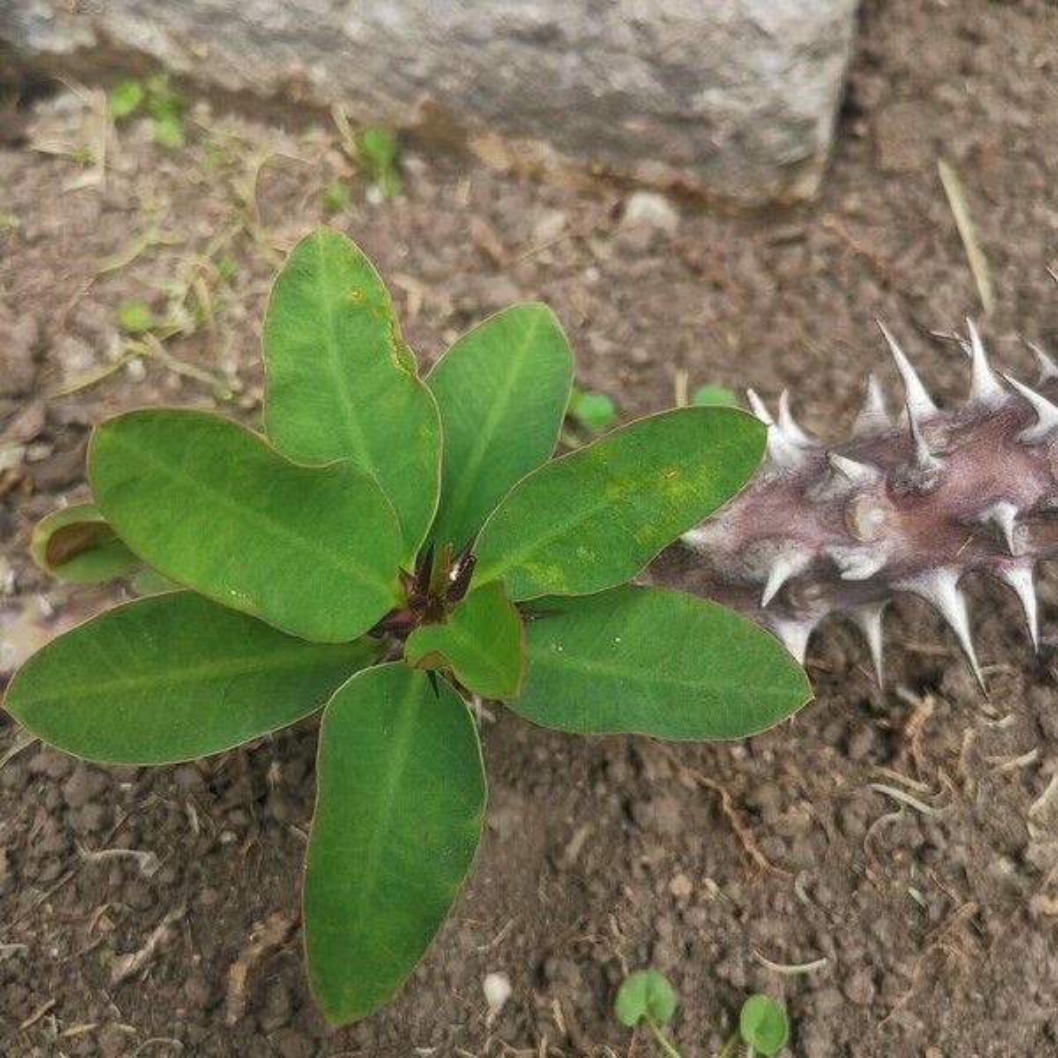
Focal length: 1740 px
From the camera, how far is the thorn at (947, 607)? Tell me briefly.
Estimated at 31.9 cm.
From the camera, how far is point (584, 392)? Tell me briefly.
Estimated at 40.7 cm.
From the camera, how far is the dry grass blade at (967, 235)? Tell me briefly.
Estimated at 42.8 cm.
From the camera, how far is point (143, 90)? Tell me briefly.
Estimated at 43.2 cm.
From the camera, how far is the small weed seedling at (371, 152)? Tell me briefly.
Estimated at 42.8 cm.
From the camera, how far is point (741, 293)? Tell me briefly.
Estimated at 42.2 cm.
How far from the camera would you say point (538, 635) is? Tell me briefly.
It's roughly 31.9 cm from the lens.
